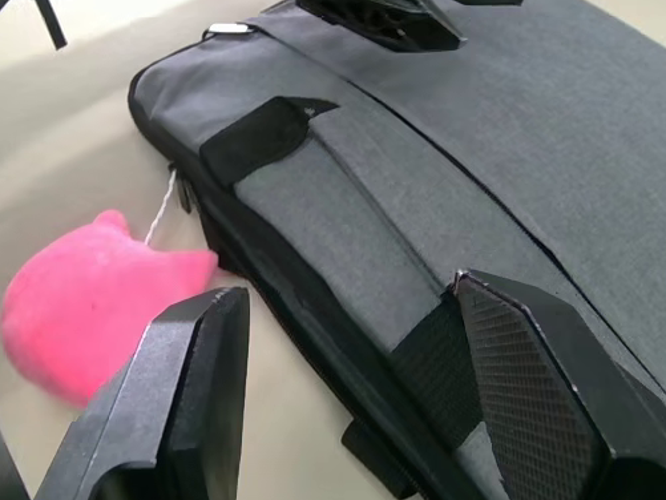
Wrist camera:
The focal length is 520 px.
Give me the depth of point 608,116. 28.8 cm.
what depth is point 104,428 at 5.9 cm.
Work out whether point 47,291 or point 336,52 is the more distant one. Point 336,52.
